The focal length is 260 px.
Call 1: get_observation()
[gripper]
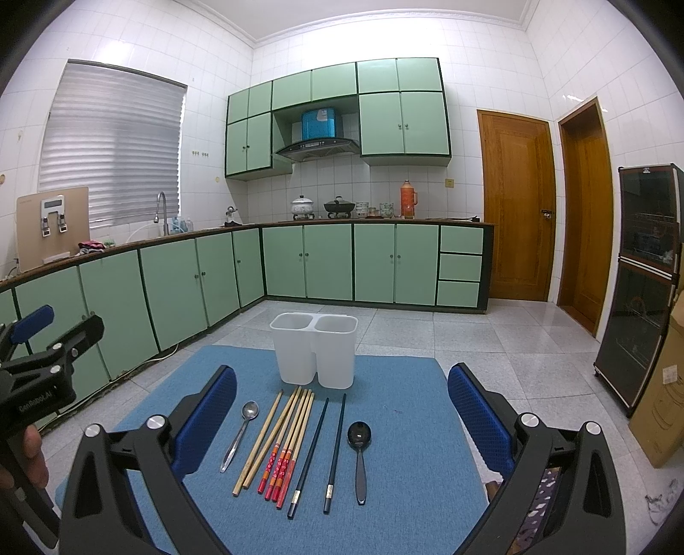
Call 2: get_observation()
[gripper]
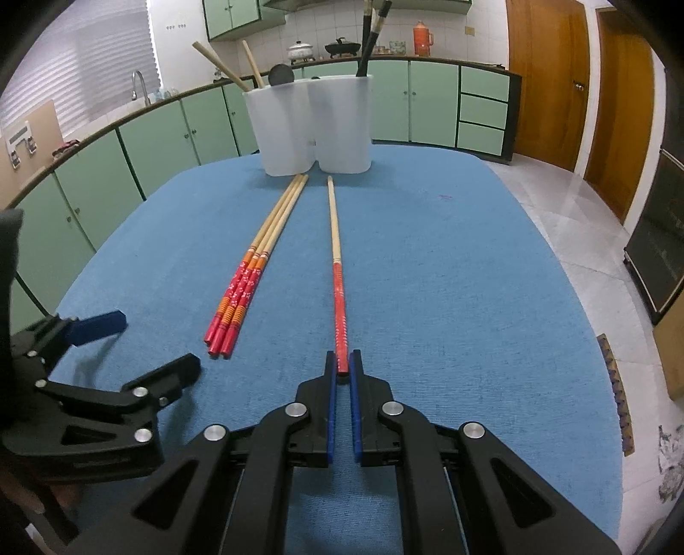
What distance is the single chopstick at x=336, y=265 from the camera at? ~18 cm
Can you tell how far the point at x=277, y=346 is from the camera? ~14 cm
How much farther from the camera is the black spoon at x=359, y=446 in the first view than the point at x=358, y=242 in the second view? 12 cm
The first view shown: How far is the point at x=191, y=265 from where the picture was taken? ~164 cm
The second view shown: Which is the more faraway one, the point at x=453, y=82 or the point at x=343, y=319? The point at x=453, y=82
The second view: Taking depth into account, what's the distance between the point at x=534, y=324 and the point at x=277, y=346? ~16 cm
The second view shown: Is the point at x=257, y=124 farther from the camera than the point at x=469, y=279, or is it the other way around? The point at x=257, y=124
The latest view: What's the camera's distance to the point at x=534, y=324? ~13 cm
